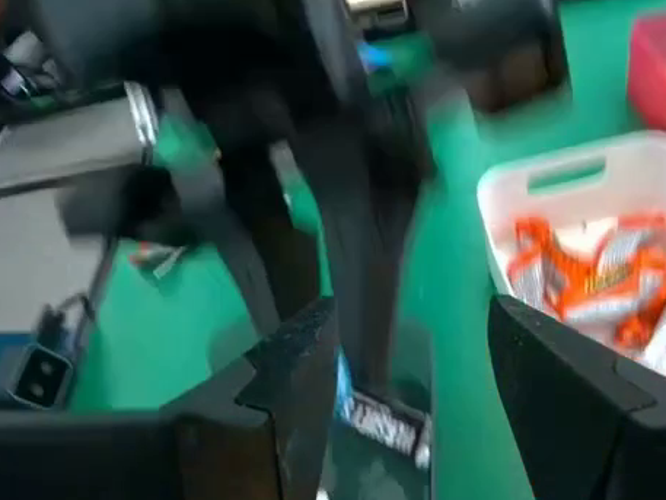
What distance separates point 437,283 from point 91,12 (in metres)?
0.304

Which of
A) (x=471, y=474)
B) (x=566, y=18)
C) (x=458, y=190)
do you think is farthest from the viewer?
(x=566, y=18)

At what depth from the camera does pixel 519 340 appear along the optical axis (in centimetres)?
8.6

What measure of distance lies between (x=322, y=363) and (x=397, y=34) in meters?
0.595

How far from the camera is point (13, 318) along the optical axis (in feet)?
5.548

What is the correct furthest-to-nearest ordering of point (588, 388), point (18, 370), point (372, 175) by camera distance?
point (18, 370), point (372, 175), point (588, 388)

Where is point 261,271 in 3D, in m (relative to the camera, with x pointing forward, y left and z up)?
(0.155, 0.023, -0.007)

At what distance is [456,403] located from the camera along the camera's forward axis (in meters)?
0.314

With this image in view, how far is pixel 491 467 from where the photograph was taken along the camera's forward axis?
0.938ft

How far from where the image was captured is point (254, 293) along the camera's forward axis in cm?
15.7

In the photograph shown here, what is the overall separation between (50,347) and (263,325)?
32.1cm

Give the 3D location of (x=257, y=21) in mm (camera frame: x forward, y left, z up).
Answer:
(131, 21, 63)

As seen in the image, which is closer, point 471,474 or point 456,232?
point 471,474

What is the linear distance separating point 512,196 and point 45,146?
2558mm

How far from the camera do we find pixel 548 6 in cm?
11.4

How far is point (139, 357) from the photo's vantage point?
40.7cm

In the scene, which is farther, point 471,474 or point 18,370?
point 18,370

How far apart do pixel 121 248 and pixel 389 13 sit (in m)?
0.428

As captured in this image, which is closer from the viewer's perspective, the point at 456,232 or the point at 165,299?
the point at 456,232

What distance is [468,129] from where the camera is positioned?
464 millimetres

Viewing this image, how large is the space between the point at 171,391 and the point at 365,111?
1.039 ft

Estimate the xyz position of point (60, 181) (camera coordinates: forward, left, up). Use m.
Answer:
(2.135, 1.180, 0.299)

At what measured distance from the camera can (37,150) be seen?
7.730 ft
